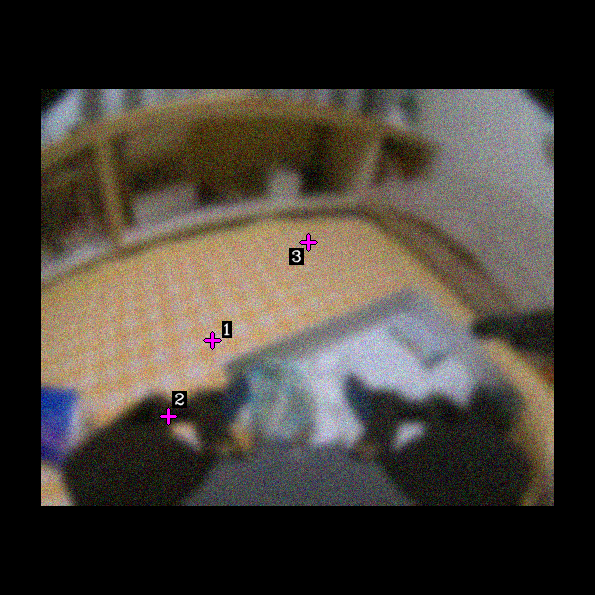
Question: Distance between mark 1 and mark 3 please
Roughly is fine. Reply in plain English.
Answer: Going straight from mark 1 to mark 3 covers 297 mm.

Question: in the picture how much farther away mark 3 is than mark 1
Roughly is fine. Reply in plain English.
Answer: The front-to-back separation from mark 1 back to mark 3 is 185 mm.

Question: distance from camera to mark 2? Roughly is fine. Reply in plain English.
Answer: The range from the camera to mark 2 is 72 mm.

